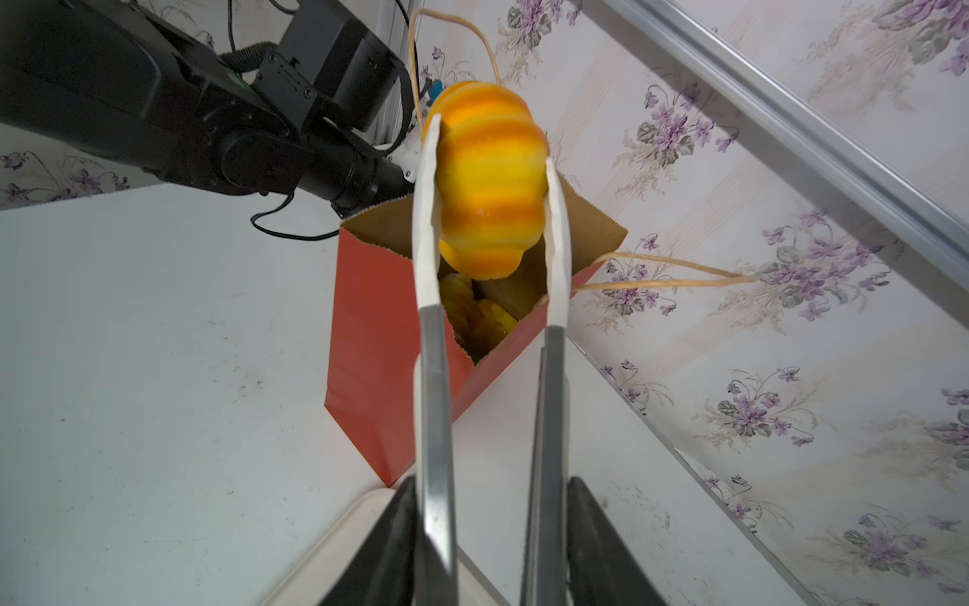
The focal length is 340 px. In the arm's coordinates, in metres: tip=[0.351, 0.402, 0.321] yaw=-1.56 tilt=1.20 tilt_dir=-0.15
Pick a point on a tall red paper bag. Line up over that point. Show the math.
Tall red paper bag: pixel (377, 324)
Going straight down, the gripper lands at: (489, 495)
Gap right in the image: about -0.039 m
Gap up in the image: about 0.101 m
Image right, in the arm's axes = (cos(yaw), sin(yaw)) = (cos(-1.56), sin(-1.56)) = (0.011, -1.000)
Image up, in the arm's axes = (-sin(yaw), cos(yaw)) = (1.000, 0.011)
Move = gap right * image right + gap up * image up = -0.039 * (0.011, -1.000) + 0.101 * (1.000, 0.011) = (0.101, 0.040) m
New position = tip + move = (0.351, 0.402) + (0.101, 0.040) = (0.452, 0.442) m
Distance to move = sqrt(0.101^2 + 0.040^2) = 0.109 m
Lined up before moving (within 0.02 m)? 0.109 >= 0.02, so no
